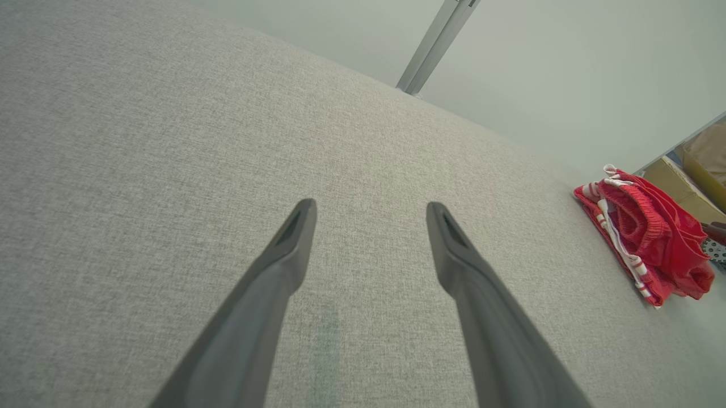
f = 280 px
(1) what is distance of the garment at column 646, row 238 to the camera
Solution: 30.6 centimeters.
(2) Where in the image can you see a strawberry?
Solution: I can't see the strawberry here.
